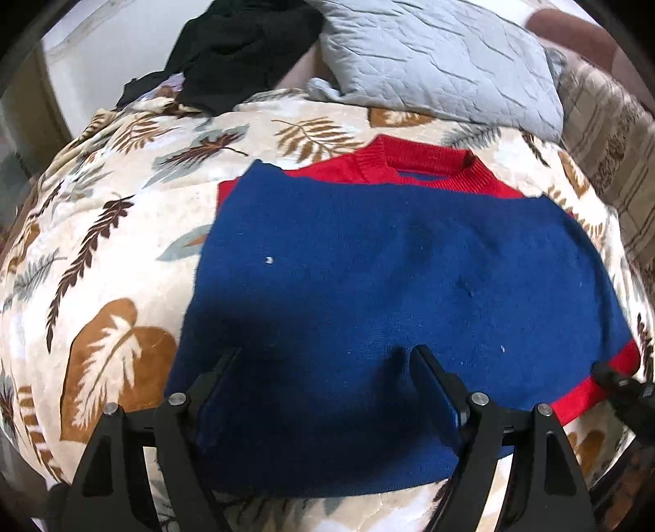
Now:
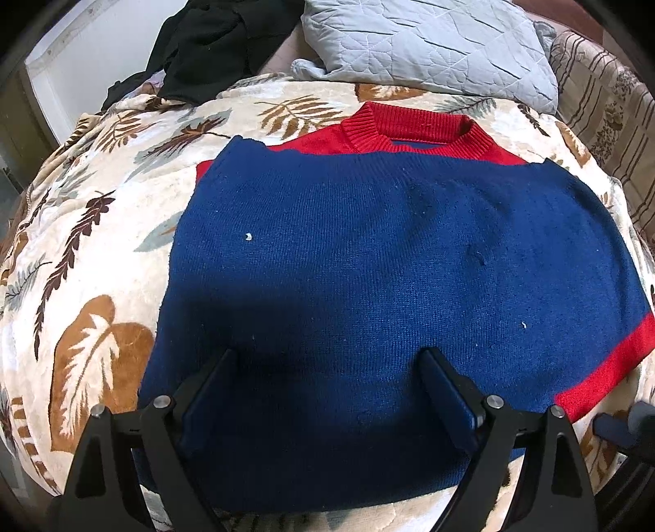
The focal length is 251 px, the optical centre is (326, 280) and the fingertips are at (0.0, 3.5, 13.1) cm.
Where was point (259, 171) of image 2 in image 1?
[278, 197]
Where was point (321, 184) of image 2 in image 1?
[333, 213]
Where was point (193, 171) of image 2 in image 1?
[213, 187]
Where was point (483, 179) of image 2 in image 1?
[479, 216]
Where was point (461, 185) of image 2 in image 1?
[458, 221]
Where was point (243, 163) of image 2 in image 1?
[263, 188]
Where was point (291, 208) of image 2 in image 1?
[306, 233]
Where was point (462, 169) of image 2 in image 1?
[461, 204]
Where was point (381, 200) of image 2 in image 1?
[386, 231]
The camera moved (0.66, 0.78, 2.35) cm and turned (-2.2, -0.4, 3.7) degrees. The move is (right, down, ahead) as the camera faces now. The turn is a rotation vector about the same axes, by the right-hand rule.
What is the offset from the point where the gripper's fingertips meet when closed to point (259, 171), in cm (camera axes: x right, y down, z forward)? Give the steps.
Same point in image 1: (278, 197)
Lens distortion: too large to triangulate
Depth ≈ 16.0 cm
Right of the camera ≈ -4.7 cm
Down from the camera ≈ -7.7 cm
From the fingertips = (right, down, depth) - fingertips = (-4.7, -7.7, 16.0) - (0.0, 3.5, 13.1) = (-4.7, -11.2, 2.9) cm
Between the fingers? no
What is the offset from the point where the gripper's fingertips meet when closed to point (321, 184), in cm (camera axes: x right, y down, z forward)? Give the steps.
Same point in image 1: (333, 213)
Lens distortion: too large to triangulate
Depth ≈ 15.4 cm
Right of the camera ≈ -0.3 cm
Down from the camera ≈ -6.2 cm
From the fingertips = (right, down, depth) - fingertips = (-0.3, -6.2, 15.4) - (0.0, 3.5, 13.1) = (-0.3, -9.7, 2.3) cm
Between the fingers? no
